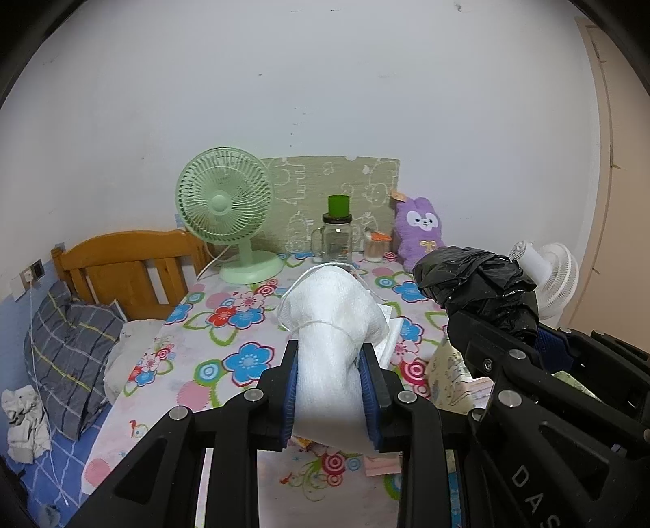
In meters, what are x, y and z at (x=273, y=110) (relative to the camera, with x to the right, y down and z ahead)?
(-0.148, -0.473, 0.551)

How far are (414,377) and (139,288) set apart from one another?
95.6cm

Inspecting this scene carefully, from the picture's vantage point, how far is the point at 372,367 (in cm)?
9.4

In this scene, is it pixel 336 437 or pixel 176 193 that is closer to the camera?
pixel 336 437

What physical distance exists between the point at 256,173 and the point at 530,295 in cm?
48.4

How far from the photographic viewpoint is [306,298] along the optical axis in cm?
11.5

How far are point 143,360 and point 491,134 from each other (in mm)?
1087

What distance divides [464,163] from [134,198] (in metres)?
1.085

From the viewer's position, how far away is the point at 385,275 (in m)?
0.619

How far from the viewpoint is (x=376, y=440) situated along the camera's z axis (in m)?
0.065

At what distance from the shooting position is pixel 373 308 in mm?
123

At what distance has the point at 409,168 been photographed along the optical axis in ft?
2.112

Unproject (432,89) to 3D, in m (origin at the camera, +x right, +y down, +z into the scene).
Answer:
(0.305, -0.565, 0.515)

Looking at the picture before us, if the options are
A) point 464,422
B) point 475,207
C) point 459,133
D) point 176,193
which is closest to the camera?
point 464,422

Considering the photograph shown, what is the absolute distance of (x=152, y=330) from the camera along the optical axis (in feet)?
1.765

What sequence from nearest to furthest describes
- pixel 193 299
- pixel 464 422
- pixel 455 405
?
pixel 464 422 < pixel 455 405 < pixel 193 299

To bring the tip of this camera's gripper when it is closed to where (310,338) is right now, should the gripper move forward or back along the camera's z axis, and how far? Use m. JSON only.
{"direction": "back", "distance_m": 0.028}

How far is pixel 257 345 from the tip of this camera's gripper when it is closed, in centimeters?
30.9

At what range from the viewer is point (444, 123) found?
22.37 inches

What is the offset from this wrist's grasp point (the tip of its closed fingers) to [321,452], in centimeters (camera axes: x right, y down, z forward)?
(-0.7, 16.2, 11.4)

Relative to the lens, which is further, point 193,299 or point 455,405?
point 193,299

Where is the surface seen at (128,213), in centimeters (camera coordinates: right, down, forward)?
(-69.7, -24.7, 64.5)

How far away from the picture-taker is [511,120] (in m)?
0.531

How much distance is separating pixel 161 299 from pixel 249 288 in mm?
514

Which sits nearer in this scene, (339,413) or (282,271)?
(339,413)

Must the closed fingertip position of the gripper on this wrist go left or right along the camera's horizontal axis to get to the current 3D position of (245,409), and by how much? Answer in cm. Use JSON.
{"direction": "left", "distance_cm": 2.5}

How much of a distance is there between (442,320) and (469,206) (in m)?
0.469
